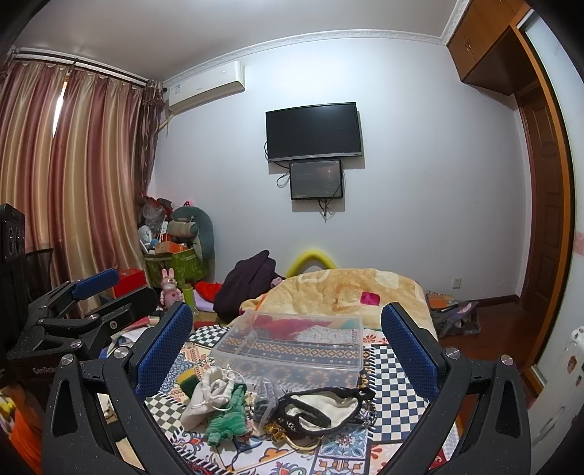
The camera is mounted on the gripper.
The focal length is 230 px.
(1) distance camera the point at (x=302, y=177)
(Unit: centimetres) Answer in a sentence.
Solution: The camera is separated from the point at (x=302, y=177) by 165.2 cm.
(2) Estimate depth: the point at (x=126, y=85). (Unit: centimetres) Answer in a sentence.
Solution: The estimated depth of the point at (x=126, y=85) from the camera is 144.0 cm.
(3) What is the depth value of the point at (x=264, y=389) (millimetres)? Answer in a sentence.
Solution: In this image, the depth of the point at (x=264, y=389) is roughly 281 mm.
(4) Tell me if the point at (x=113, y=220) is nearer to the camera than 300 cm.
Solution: yes
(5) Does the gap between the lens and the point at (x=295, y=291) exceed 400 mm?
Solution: yes
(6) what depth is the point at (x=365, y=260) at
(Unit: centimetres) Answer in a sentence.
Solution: The distance from the camera to the point at (x=365, y=260) is 171.2 cm.
